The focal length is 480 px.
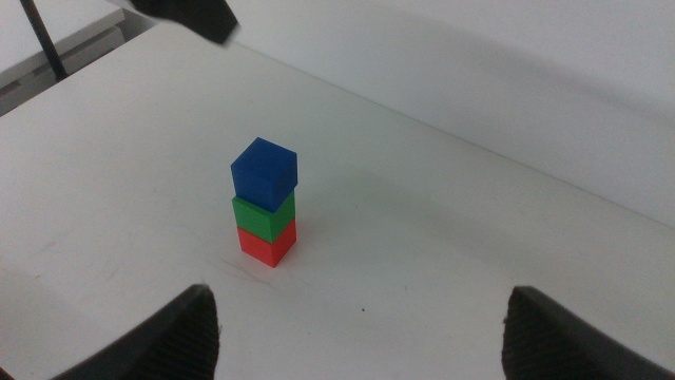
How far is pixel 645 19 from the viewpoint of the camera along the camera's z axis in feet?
1.673

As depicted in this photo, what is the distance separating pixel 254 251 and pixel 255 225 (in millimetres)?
60

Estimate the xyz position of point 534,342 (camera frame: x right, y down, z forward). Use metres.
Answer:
(0.042, 0.033, 0.103)

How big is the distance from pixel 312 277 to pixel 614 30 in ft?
1.458

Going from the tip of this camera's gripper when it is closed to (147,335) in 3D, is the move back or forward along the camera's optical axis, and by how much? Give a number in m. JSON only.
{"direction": "back", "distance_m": 0.031}

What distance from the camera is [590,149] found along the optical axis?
0.645 m

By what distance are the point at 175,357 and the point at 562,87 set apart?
0.629m

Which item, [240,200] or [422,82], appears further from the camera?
[422,82]

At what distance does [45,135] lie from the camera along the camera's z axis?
707 mm

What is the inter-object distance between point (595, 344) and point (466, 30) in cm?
60.2

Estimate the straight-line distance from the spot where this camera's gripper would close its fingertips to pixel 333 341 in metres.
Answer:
0.434

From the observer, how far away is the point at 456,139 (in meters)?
0.743

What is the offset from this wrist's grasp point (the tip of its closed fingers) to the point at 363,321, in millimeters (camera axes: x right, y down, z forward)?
(22, 119, 428)

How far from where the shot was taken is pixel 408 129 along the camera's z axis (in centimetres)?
75.3

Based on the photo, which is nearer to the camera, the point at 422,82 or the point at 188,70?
the point at 422,82

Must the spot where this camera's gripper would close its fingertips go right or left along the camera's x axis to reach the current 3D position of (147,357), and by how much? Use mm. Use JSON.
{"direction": "left", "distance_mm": 38}

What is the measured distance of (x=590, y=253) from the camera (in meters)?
0.622

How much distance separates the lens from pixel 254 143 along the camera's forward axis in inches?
19.56

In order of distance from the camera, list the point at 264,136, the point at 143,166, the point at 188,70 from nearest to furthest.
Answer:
the point at 143,166 < the point at 264,136 < the point at 188,70

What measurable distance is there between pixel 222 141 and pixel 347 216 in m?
0.228

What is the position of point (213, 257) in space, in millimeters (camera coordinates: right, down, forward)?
(-154, 83, 592)

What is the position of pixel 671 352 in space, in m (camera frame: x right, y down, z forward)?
(0.378, 0.184, 0.540)

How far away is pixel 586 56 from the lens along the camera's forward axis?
56.8 centimetres

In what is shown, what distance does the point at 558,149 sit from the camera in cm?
67.1

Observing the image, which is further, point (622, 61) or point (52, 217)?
point (52, 217)

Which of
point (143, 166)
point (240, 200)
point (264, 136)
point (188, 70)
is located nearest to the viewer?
point (240, 200)

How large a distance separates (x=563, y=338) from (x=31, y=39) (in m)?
0.978
